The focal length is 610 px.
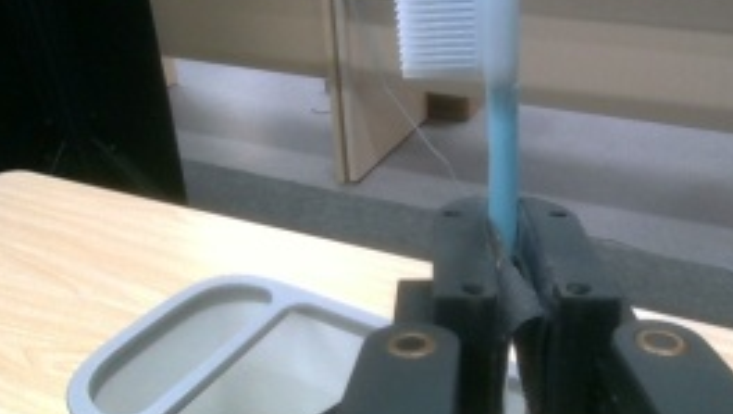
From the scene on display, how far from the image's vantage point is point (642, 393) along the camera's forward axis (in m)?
0.059

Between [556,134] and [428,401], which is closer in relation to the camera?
[428,401]

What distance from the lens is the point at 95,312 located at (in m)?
0.404

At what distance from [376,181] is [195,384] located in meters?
1.709

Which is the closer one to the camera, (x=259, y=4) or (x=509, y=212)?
(x=509, y=212)

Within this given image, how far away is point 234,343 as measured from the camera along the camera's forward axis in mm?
203

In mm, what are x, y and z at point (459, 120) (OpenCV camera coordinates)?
(353, -323, 2242)

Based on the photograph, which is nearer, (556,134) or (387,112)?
(387,112)

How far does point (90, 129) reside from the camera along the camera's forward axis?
4.694ft

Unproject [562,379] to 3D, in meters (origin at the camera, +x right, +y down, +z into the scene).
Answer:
(0.025, 0.022, 0.075)

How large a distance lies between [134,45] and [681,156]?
5.605 feet

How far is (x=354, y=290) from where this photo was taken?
40.5cm

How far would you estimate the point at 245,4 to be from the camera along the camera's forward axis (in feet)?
5.590

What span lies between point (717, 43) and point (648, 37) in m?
0.148

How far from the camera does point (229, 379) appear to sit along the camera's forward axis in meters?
0.205

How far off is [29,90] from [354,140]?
0.798 metres

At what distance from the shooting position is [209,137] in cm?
226.8
